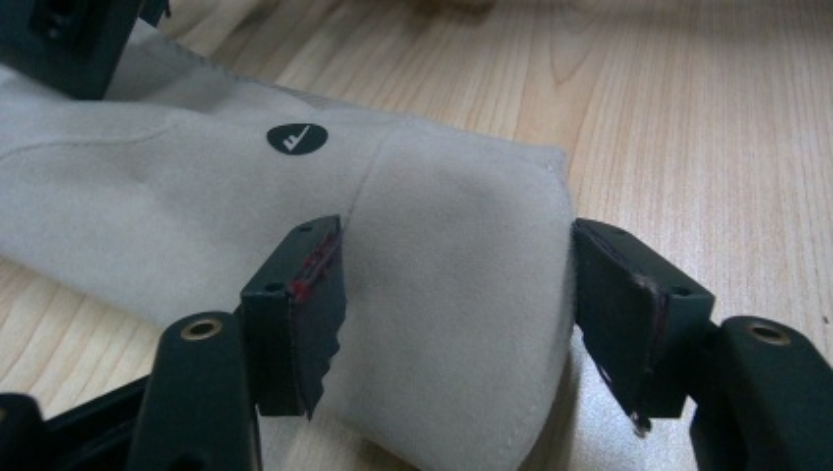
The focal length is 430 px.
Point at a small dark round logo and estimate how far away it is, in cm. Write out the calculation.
Pixel: (295, 140)
Opposite edges: (268, 139), (327, 139)
Span in the image = 327 - 268 = 59 px
Real span: about 1.5 cm
Distance = focal length * real span / span in the image = 430 * 1.5 / 59 = 10.9 cm
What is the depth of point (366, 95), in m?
0.159
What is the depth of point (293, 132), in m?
0.110
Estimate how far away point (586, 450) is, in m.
0.097
